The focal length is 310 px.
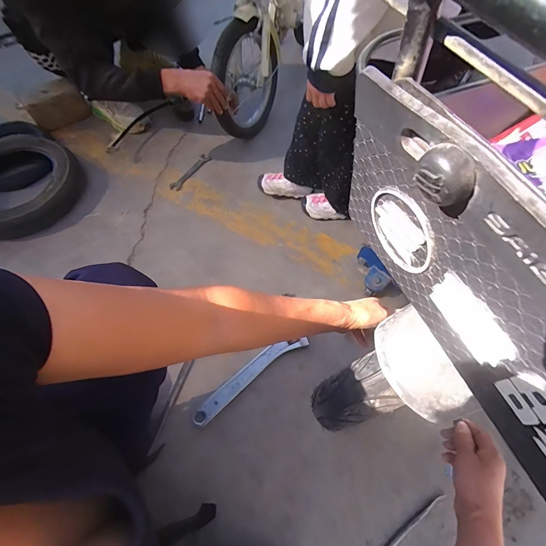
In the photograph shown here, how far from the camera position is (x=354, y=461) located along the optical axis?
0.608m

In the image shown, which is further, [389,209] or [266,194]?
[266,194]

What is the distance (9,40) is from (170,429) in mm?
1379

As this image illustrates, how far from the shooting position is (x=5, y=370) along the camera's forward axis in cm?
19.8

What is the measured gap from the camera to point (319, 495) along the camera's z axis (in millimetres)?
589

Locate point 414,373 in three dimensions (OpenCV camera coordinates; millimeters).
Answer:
(143, 102, 313)

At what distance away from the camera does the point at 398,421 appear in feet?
2.018

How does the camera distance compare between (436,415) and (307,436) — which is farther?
(307,436)

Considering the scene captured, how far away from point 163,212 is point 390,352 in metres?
0.793

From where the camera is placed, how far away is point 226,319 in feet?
1.202

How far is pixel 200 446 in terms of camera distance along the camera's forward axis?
2.042 feet

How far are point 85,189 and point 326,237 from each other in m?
0.743

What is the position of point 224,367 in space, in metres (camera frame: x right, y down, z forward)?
(-0.115, 0.224, 0.727)

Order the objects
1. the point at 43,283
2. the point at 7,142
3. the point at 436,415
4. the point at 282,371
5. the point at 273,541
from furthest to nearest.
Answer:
the point at 7,142 → the point at 282,371 → the point at 273,541 → the point at 436,415 → the point at 43,283

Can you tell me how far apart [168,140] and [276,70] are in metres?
0.431

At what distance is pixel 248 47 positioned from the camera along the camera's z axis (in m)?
0.946

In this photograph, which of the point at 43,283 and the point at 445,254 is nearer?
the point at 445,254

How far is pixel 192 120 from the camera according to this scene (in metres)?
1.089

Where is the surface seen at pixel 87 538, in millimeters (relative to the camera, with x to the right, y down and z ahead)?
(-143, 204, 237)

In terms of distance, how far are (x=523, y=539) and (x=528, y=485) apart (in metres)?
0.091

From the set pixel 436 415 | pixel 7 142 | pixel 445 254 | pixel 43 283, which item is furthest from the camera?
pixel 7 142

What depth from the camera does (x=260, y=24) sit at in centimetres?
89.9

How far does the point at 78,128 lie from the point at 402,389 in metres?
1.221
